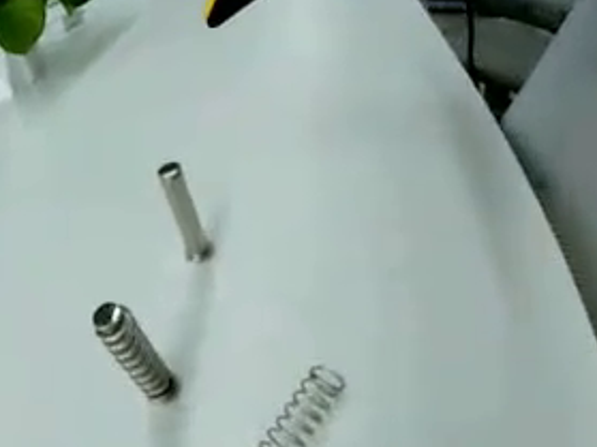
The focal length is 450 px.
Q: Is distance camera to the loose spring @ x=296, y=422 smaller than 0.1 metres? Reply YES or NO.
A: NO
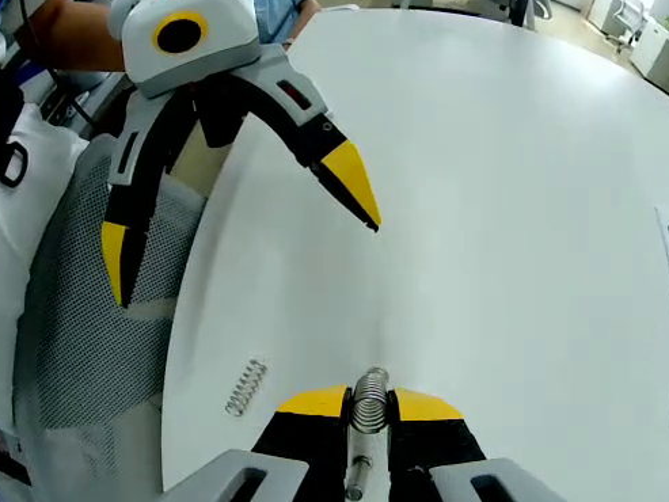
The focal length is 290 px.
Q: Is distance camera to the spot at x=148, y=319 smaller than 0.2 metres? Reply YES or NO.
A: NO
